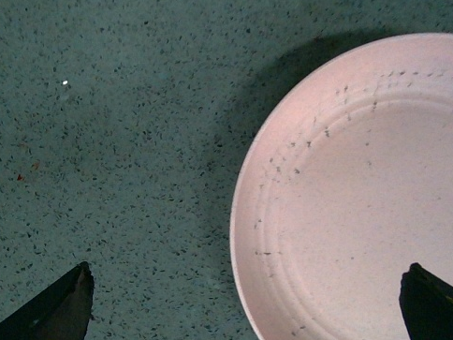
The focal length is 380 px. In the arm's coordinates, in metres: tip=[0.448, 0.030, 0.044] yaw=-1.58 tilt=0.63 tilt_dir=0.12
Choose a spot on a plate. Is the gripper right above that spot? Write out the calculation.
Plate: pixel (375, 171)
Spot straight below the gripper: (242, 257)
Offset right in the picture ~ 0.083 m
Offset up in the picture ~ 0.054 m
Picture right, in the arm's axes = (cos(yaw), sin(yaw)) = (cos(-1.58), sin(-1.58)) = (-0.009, -1.000)
Picture up, in the arm's axes = (-sin(yaw), cos(yaw)) = (1.000, -0.009)
Move = offset right * picture right + offset up * picture up = 0.083 * (-0.009, -1.000) + 0.054 * (1.000, -0.009) = (0.053, -0.083) m
New position = tip + move = (0.448, 0.030) + (0.053, -0.083) = (0.501, -0.053) m
Length of the move = sqrt(0.053**2 + (-0.083)**2) = 0.098 m
Lined up (within 0.02 m)? 0.098 >= 0.02, so no
